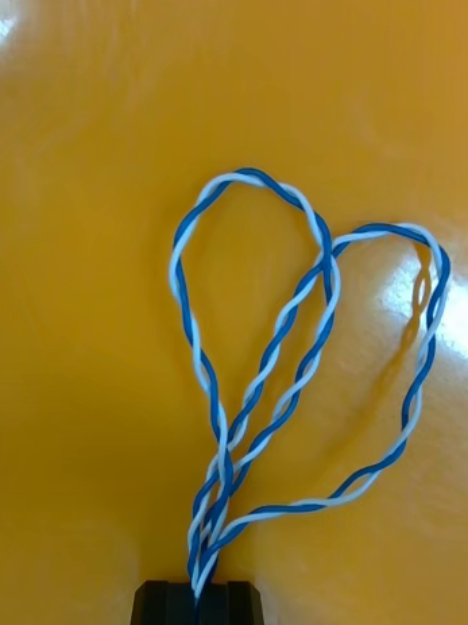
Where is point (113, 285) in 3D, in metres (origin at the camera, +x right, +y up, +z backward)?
(-0.020, 0.004, -0.089)

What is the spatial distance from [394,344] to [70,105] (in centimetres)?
6.7

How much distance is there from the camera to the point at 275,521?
99 mm

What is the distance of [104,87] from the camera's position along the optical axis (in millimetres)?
83

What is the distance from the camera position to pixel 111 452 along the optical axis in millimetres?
95

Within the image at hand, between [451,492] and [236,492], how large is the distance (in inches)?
1.60

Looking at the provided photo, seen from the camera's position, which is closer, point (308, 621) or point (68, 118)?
point (68, 118)

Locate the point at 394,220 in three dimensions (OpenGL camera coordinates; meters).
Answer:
(0.026, 0.015, -0.091)

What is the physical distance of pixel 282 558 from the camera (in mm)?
101

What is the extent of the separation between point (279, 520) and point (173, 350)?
39mm

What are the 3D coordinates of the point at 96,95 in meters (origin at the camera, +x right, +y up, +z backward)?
(-0.022, 0.034, -0.084)

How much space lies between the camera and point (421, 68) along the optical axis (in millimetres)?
87

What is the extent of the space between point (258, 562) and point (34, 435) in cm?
4.9

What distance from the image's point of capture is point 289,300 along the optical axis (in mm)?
91

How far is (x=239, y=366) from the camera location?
0.305 feet

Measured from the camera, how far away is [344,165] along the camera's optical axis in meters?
0.088

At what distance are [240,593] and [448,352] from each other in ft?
0.190

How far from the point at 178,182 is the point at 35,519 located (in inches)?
2.62

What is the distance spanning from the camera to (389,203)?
9.0cm
